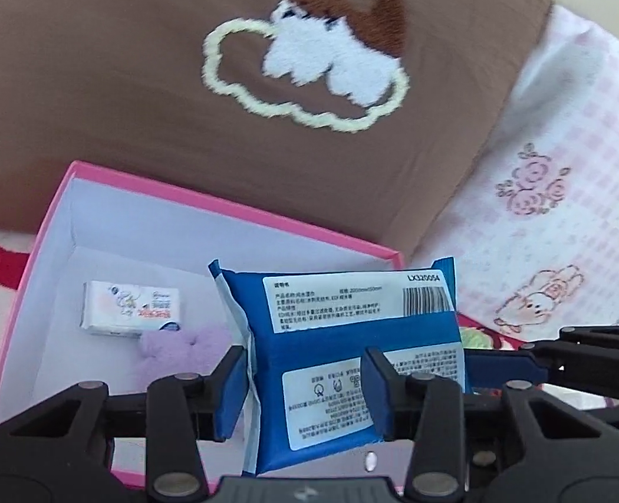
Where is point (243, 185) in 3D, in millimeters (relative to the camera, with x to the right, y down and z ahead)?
(-52, -52, 337)

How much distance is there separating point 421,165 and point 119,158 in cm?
24.3

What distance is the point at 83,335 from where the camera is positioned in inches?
12.72

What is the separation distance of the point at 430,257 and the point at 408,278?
30.8 cm

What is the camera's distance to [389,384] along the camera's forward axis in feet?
0.364

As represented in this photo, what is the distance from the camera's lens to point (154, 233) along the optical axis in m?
0.352

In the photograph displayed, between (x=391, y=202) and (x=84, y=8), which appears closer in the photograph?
(x=84, y=8)

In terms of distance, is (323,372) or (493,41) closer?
(323,372)

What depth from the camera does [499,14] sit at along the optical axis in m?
0.304

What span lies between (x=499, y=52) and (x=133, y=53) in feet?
0.955

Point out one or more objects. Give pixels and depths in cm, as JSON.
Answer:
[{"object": "small white packet", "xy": [131, 308], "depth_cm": 33.6}, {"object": "blue wipes pack", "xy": [346, 357], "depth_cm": 16.2}, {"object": "pink box", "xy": [31, 268], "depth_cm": 23.7}]

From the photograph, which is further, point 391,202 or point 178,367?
point 391,202

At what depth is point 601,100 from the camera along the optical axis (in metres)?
0.342

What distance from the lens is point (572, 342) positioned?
0.167m

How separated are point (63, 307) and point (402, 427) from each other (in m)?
0.322

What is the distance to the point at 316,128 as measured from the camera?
1.063ft

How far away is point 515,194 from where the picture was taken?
421 mm

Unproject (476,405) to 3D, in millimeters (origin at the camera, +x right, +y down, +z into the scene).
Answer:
(39, 36, 93)
